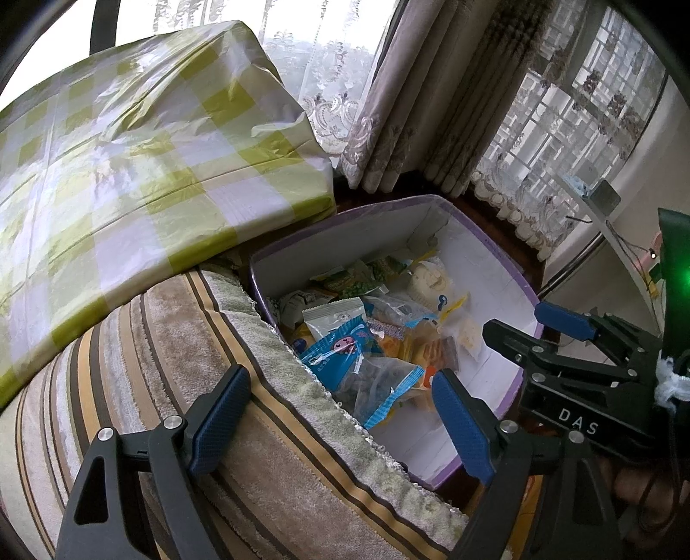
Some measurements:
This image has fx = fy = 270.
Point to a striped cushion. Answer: (181, 371)
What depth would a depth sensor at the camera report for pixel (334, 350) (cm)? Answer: roughly 20.6cm
